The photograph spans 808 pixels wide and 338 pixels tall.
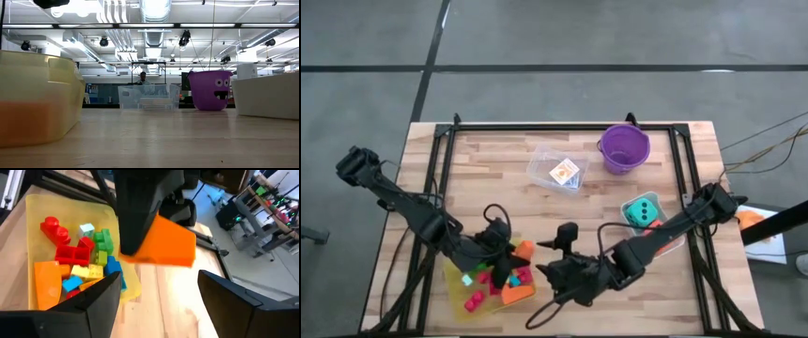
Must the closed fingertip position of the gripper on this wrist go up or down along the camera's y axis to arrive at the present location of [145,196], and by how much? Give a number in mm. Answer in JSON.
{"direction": "up", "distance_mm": 61}

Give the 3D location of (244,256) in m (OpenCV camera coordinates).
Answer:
(2.087, 0.074, 3.320)

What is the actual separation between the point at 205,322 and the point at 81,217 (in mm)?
456

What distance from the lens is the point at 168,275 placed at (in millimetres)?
473

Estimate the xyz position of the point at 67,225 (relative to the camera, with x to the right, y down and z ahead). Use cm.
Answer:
(-20.6, -7.0, 38.2)

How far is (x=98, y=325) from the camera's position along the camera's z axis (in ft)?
0.224

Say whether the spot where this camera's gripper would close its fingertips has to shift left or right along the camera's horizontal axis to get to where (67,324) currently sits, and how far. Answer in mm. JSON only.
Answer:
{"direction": "left", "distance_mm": 36}

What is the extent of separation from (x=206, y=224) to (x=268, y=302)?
11.468ft

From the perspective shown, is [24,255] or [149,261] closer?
[149,261]

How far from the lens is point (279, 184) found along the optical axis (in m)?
3.526

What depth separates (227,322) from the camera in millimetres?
75

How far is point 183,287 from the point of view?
476mm

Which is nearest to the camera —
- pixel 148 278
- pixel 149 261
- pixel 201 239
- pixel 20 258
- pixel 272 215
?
pixel 149 261

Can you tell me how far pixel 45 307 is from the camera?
9.45 inches

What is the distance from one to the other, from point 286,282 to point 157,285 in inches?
184.70

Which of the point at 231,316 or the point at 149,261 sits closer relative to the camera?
the point at 231,316

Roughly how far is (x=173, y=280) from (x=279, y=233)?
12.458ft

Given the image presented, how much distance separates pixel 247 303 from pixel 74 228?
40.7cm

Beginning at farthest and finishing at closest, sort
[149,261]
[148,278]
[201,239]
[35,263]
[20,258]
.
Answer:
[201,239] > [148,278] > [20,258] > [35,263] > [149,261]

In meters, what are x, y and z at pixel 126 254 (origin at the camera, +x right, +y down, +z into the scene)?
(-0.017, 0.001, 0.119)

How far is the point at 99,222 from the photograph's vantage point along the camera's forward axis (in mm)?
441

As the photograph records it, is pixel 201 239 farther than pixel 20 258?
Yes

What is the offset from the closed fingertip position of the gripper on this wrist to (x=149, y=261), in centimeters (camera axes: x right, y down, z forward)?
(-1.0, -1.2, 0.5)

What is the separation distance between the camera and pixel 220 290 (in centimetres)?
7.9

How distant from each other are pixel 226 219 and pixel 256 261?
47.28 inches

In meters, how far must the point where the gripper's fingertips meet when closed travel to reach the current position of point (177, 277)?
0.390

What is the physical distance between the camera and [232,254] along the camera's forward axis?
3.096 metres
